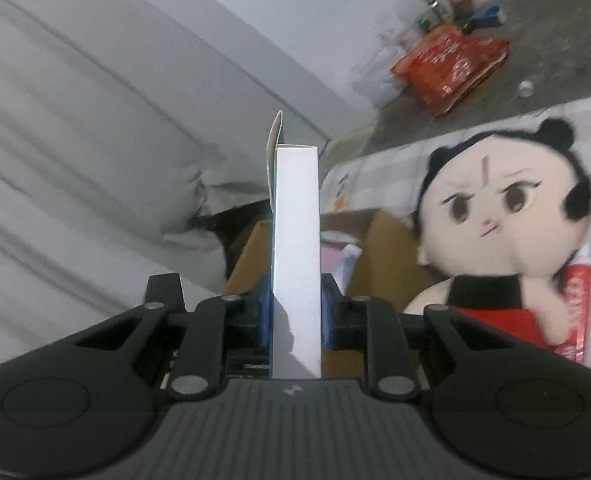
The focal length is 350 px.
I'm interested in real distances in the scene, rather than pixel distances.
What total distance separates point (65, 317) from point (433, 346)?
1406mm

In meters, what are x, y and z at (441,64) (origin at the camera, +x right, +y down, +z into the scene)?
(0.582, -0.686, 1.169)

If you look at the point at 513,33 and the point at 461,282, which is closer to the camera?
the point at 461,282

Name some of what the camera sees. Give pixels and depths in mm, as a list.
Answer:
- cardboard box (382, 250): 293 mm
- plush doll (505, 213): 221 mm
- grey curtain (53, 147): 1190 mm

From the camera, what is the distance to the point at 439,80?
1.153m

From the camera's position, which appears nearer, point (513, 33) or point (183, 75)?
point (513, 33)

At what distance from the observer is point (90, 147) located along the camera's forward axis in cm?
128.1

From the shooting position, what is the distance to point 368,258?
28.9cm

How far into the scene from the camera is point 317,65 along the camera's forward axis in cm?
143.7

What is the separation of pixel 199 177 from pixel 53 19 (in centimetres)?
106.0

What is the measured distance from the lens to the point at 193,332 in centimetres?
7.7

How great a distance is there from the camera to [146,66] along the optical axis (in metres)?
1.295

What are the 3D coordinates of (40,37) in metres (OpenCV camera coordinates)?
(-1.154, -0.872, 1.040)

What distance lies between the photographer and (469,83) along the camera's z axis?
1076 millimetres

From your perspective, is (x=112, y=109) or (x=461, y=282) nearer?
(x=461, y=282)

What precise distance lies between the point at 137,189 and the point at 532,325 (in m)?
1.543

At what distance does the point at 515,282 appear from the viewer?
0.214m

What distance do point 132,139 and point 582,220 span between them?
61.72 inches
